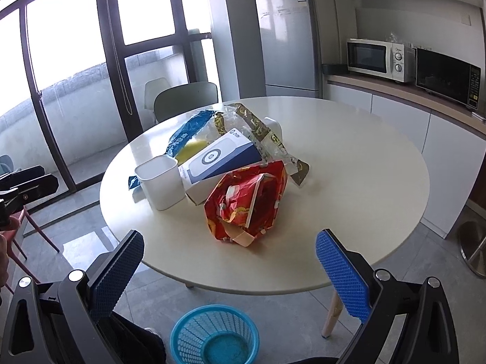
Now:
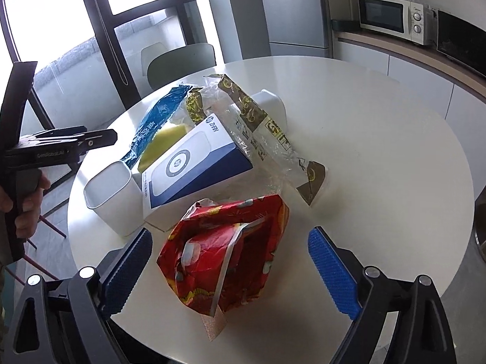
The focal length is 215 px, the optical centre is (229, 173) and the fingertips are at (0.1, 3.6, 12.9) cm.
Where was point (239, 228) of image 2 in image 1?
[261, 174]
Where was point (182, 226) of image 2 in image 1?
[225, 179]
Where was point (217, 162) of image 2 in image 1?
[240, 154]
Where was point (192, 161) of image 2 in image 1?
[222, 154]
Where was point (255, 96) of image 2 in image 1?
[261, 120]
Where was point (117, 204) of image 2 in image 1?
[165, 180]
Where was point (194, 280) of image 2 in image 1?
[236, 203]
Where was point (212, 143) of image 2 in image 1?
[236, 143]
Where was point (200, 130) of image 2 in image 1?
[226, 137]
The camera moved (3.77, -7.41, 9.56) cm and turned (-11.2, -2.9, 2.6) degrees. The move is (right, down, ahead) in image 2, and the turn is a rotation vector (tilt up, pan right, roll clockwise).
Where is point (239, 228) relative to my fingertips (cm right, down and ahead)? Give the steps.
Match in image 1: (261, 174)
Lens distortion: small
Without the rotation = (261, 174) rotated by (11.2, 2.9, -2.6) degrees = (272, 130)
Parallax in y = 130 - 228 = -98 px
Pixels from centre = 130 - 173 = -43 px
Depth = (focal length · move down - pixels from centre · move ahead) / parallax = (215 · (-7.41) - (-43) · 9.56) / (-98) = (-1593.15 - (-411.08)) / (-98) = -1182.07 / (-98) = 12.1 cm
Right of the camera = (x - centre x) · depth / focal length = (239 - 229) · 12.1 / 215 = 0.6 cm
Down from the camera = (y - centre y) · depth / focal length = (228 - 173) · 12.1 / 215 = 3.1 cm
From the fingertips = (right, down, depth) - fingertips = (0.6, 3.1, 12.1) - (0.1, 3.6, 12.9) = (0.5, -0.5, -0.8) cm
Between the fingers? yes
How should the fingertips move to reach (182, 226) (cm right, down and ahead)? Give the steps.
Match in image 1: (225, 179)
Lens distortion: small
Without the rotation = (225, 179) rotated by (11.2, 2.9, -2.6) degrees = (235, 137)
Parallax in y = 137 - 226 = -89 px
Pixels from centre = 137 - 173 = -36 px
Depth = (focal length · move down - pixels from centre · move ahead) / parallax = (215 · (-7.41) - (-36) · 9.56) / (-89) = (-1593.15 - (-344.16)) / (-89) = -1248.99 / (-89) = 14.0 cm
Right of the camera ≈ -3.2 cm
Down from the camera ≈ 3.6 cm
From the fingertips = (right, down, depth) - fingertips = (-3.2, 3.6, 14.0) - (0.1, 3.6, 12.9) = (-3.3, 0.0, 1.1) cm
Between the fingers? maybe
